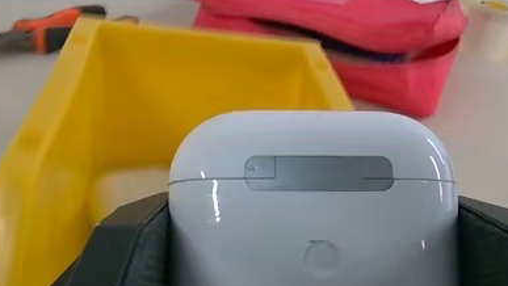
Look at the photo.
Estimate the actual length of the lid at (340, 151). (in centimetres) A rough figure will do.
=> Roughly 4cm.
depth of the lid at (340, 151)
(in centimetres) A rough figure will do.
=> The depth is 9cm.
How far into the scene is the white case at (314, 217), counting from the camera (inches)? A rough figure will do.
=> I'd estimate 3in.
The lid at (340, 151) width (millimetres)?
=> 14mm, roughly.
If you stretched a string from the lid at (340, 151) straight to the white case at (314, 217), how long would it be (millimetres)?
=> About 12mm apart.
